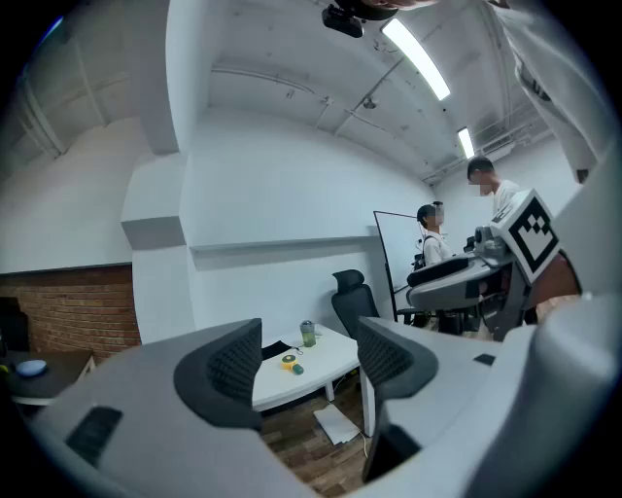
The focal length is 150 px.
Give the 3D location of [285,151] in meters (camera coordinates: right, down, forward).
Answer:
(-0.259, -0.987, 1.349)

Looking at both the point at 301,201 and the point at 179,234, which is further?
the point at 301,201

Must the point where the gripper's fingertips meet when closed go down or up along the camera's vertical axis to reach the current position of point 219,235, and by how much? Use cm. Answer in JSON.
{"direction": "up", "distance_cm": 12.8}

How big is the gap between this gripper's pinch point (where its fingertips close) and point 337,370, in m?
0.651

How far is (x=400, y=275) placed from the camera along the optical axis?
1.405 meters

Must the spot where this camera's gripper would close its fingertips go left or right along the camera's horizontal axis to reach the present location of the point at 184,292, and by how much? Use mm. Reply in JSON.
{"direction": "left", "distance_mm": 769}

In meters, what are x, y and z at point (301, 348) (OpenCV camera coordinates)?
(-0.050, 0.594, 0.755)

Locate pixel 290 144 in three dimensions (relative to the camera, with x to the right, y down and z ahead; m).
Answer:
(-0.221, -1.120, 1.409)

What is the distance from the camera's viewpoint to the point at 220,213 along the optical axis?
94.1 centimetres

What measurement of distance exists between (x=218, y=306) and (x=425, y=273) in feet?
3.881

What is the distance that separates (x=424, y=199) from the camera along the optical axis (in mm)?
2817

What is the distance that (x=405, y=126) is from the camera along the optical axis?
1854 mm

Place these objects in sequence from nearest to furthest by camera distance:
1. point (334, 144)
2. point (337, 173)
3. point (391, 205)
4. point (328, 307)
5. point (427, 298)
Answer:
point (427, 298), point (328, 307), point (337, 173), point (334, 144), point (391, 205)

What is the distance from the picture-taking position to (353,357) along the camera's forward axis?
592mm

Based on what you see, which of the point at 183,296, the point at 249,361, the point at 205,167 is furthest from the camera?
the point at 205,167

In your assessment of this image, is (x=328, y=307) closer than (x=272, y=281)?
No

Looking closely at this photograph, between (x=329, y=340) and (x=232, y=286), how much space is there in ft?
2.552

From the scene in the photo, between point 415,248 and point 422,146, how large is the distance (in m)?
2.322

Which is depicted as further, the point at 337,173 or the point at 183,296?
the point at 337,173

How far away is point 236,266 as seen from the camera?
1050 millimetres

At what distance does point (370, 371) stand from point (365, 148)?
289.4 cm

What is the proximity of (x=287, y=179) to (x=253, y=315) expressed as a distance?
118.8 cm

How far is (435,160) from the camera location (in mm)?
2538

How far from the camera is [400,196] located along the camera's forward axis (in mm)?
2221

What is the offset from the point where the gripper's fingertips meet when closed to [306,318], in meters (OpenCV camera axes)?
(-0.040, 0.563, 1.078)

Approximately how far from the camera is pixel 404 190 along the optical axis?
7.860 ft

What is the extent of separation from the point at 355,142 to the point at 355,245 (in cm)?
176.4
